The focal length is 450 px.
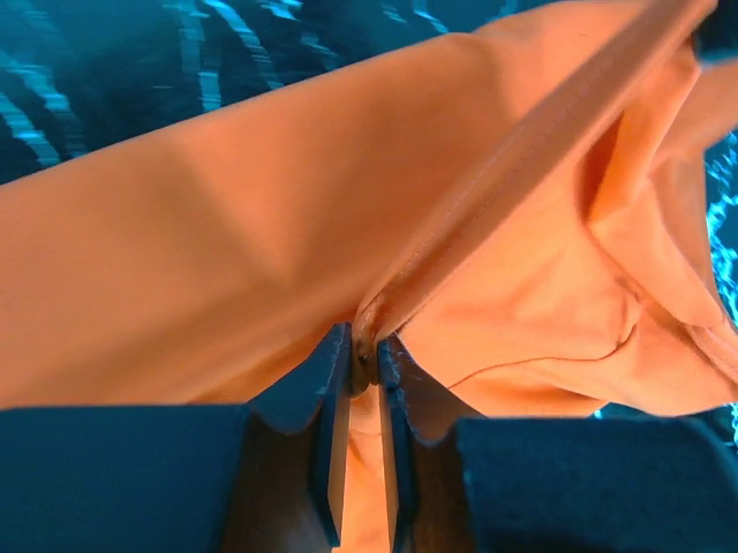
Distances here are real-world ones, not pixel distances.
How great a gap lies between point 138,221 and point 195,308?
0.034 m

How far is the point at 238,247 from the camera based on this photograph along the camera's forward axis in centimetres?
15.9

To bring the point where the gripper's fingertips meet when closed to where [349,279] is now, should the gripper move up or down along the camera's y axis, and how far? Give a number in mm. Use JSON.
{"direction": "up", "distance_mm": 20}

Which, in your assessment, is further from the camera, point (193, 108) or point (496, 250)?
point (496, 250)

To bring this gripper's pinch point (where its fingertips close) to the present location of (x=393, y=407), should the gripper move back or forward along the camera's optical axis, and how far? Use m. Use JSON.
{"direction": "back", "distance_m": 0.065}

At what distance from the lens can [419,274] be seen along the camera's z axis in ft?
0.530

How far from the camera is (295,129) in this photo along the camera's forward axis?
6.28 inches

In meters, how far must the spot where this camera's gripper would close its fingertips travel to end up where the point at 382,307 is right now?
0.014

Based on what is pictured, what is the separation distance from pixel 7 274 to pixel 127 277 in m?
0.033

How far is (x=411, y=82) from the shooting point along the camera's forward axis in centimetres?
17.1

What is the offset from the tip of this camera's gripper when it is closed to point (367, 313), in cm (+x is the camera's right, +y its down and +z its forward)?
(0.1, -0.8, 0.7)

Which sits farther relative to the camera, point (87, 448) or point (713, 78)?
point (713, 78)

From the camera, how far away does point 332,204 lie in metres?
0.169

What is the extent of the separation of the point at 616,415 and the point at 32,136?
0.279 metres

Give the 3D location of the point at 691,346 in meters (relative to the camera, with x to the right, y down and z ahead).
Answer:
(0.161, 0.033, 0.223)

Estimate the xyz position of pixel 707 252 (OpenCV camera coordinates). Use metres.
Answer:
(0.174, -0.014, 0.230)

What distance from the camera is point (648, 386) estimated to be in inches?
8.54

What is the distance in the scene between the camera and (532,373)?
198 millimetres

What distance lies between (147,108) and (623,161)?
194mm

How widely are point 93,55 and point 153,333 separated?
92 mm

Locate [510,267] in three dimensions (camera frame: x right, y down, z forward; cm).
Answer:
(5.7, -0.5, 18.4)

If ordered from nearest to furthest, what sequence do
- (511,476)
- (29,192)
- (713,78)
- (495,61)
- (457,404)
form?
(511,476), (457,404), (29,192), (495,61), (713,78)

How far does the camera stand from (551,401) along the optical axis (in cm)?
21.1

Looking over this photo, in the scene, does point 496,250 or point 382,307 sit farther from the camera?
point 496,250

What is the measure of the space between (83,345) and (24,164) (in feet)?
0.197

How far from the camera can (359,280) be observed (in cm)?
17.1

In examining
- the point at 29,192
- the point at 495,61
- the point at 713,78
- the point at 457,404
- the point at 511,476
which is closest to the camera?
the point at 511,476
